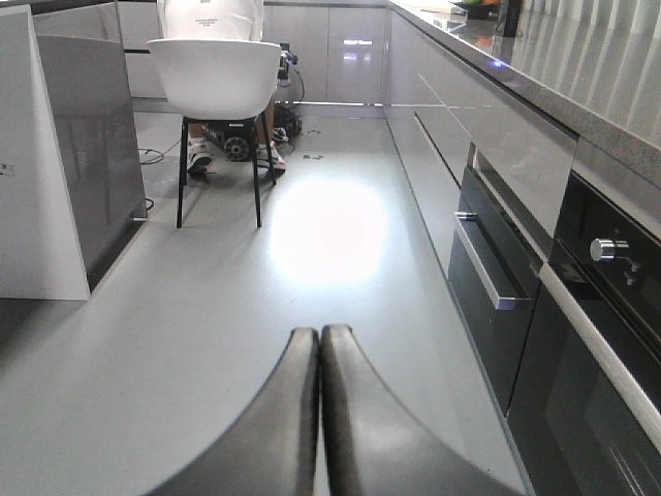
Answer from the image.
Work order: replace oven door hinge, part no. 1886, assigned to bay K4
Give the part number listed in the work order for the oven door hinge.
1886

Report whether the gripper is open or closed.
Closed

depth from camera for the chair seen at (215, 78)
Looks like 2.01 meters.

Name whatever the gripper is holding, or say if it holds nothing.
Nothing

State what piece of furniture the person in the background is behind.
The person is behind a white chair with dark legs.

